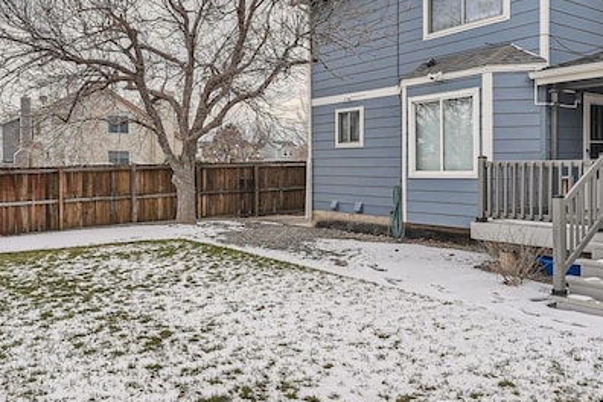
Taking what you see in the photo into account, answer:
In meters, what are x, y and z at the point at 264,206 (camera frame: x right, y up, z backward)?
(-1.20, -0.15, -16.83)

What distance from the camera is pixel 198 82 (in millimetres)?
13839

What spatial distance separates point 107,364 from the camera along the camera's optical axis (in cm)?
427

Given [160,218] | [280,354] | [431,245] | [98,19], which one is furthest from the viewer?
[160,218]

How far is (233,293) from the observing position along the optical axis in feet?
21.6

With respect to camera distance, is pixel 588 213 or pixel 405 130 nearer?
pixel 588 213

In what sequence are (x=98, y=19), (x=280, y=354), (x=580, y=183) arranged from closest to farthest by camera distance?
(x=280, y=354) → (x=580, y=183) → (x=98, y=19)

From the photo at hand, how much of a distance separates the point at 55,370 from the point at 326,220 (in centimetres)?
941

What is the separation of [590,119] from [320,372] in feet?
24.7

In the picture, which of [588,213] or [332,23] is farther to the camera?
[332,23]

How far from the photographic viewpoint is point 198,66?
43.8 feet

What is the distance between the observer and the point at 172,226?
1370cm

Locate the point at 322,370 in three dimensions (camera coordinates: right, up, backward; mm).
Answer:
(151, -1311, -4208)

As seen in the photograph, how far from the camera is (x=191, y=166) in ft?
45.9

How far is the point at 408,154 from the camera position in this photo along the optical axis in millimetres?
10360

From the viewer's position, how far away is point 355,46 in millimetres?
11752

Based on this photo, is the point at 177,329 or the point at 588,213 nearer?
the point at 177,329

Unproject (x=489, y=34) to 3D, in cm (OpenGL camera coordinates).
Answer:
(327, 293, -946)

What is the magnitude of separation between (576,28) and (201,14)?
7.97 meters

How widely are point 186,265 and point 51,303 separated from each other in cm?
251

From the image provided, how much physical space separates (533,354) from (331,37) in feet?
29.2

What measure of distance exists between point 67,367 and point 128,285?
286 cm

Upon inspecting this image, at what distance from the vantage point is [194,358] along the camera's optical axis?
14.5ft
